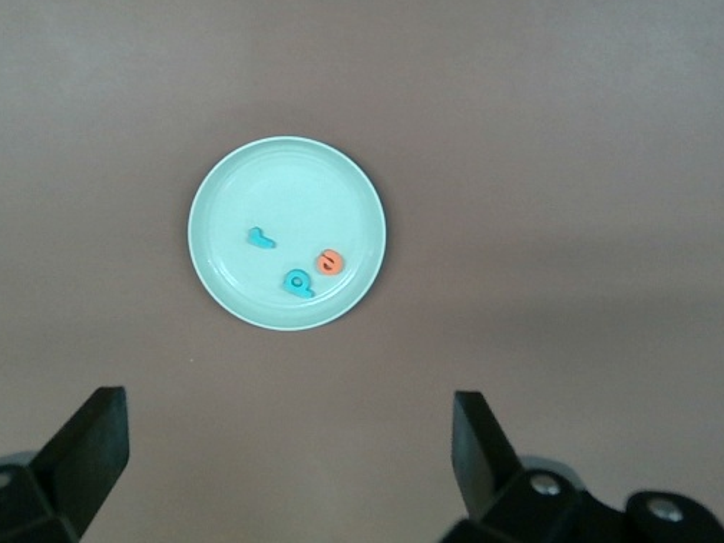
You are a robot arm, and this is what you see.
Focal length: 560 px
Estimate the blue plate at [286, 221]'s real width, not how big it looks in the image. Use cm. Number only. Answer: 19.9
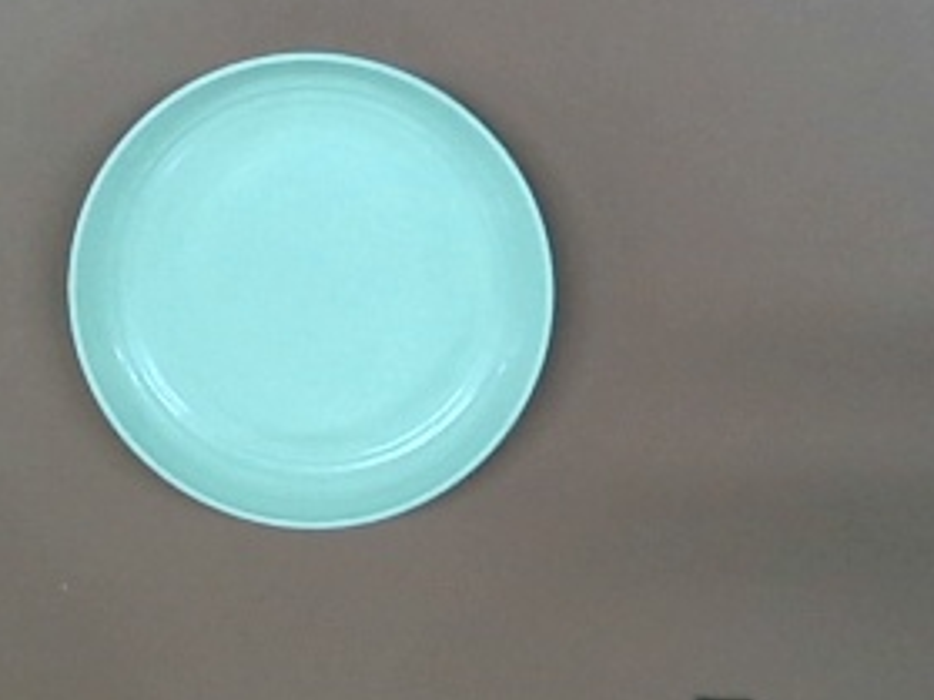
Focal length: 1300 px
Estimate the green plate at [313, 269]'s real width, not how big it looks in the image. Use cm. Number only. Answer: 19.7
